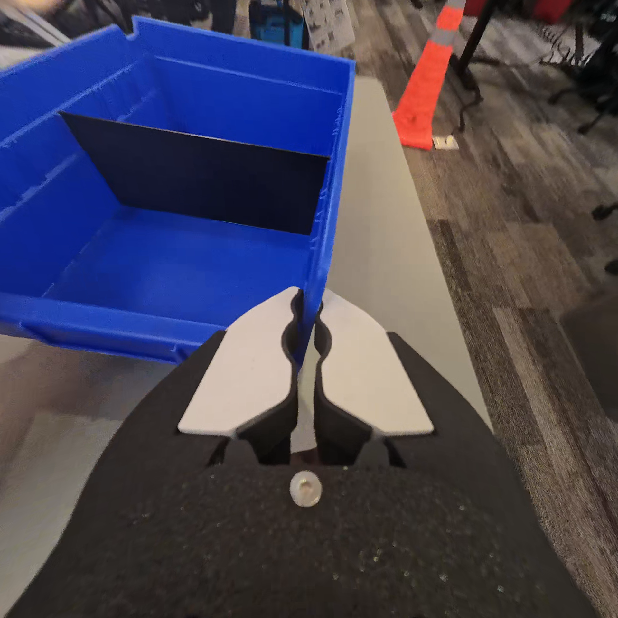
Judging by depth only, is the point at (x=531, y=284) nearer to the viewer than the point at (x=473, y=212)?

Yes.

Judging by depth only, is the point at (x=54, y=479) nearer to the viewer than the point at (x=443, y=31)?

Yes.

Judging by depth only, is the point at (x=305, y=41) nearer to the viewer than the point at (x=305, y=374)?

No.

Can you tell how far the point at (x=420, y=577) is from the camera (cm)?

3.9 centimeters.

